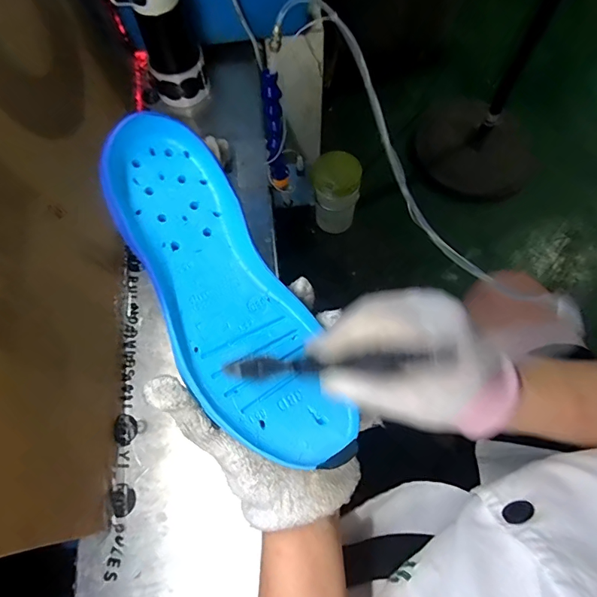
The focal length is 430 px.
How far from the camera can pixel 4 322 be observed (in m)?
0.339

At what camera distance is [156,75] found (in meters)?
0.626

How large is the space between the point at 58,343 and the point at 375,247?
0.937 metres

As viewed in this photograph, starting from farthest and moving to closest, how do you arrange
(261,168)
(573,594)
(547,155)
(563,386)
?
(547,155) > (261,168) > (563,386) > (573,594)

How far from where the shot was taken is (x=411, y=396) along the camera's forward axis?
0.251m

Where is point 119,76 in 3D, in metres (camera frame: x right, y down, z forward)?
(-0.264, -0.329, 0.635)

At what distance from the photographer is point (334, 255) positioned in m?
1.216

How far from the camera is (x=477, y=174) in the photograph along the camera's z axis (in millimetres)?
1360

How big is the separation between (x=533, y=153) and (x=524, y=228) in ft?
0.774

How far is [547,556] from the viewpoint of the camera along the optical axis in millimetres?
202

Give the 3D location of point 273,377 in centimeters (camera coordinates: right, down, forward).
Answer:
(-1.7, 5.4, 29.7)

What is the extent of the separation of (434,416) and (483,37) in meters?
1.621

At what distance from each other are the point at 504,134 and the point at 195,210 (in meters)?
1.241

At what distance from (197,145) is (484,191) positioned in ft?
4.238

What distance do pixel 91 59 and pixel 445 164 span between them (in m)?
1.112

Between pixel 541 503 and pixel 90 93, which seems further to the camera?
pixel 90 93

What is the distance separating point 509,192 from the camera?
1.351m

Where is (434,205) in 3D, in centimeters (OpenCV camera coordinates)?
(42.3, -28.8, 133.2)

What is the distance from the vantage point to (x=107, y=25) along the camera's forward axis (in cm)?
62.1

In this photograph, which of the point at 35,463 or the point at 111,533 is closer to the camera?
the point at 35,463

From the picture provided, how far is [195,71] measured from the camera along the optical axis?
0.638m

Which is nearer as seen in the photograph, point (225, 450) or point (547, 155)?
point (225, 450)

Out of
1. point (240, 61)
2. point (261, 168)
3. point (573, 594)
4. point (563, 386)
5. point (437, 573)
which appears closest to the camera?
point (573, 594)
